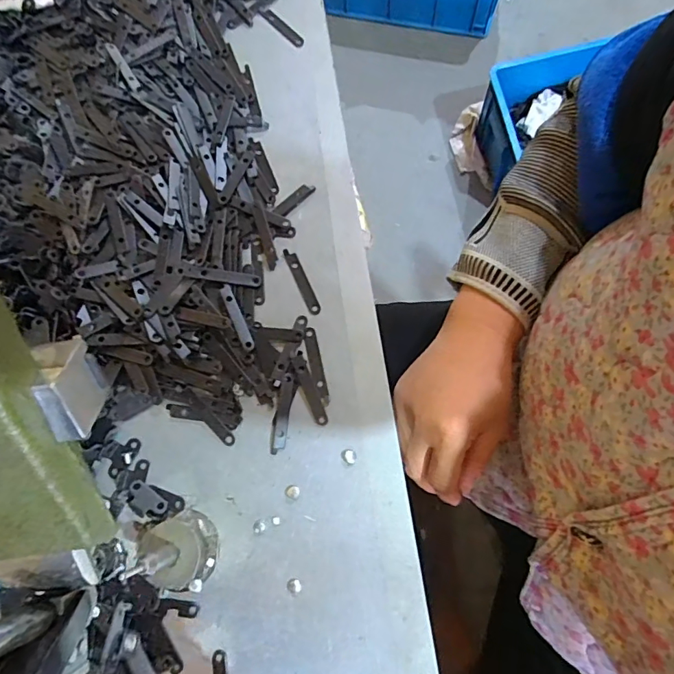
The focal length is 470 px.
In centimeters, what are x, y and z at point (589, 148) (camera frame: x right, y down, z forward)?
(16.5, -12.3, 30.9)

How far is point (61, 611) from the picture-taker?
7.04 inches

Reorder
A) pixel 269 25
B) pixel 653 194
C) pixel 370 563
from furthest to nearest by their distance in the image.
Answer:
pixel 269 25 → pixel 370 563 → pixel 653 194

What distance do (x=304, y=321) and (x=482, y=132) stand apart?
1.109 m

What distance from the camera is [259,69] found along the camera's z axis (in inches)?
15.67

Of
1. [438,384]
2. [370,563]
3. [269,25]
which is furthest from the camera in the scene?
[269,25]

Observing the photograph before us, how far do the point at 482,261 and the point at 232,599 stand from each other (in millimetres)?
285

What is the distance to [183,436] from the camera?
325 millimetres

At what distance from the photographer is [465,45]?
1380mm

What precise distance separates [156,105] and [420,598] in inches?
16.04

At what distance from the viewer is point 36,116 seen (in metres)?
0.384

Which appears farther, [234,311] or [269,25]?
[269,25]

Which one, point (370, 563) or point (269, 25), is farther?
point (269, 25)

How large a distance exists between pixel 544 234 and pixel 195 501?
0.998 feet

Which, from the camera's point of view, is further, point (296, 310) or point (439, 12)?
point (439, 12)

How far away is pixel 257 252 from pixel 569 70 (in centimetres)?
110.7

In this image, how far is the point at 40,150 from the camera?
1.239ft

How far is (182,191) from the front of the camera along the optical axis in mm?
359

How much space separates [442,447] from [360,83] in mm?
1279

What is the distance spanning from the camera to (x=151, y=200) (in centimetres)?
35.7

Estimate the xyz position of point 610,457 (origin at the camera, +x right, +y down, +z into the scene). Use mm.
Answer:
(141, 62, 244)

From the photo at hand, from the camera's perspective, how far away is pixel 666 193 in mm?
200

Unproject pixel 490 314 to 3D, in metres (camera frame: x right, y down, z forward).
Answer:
(0.110, -0.016, 0.339)
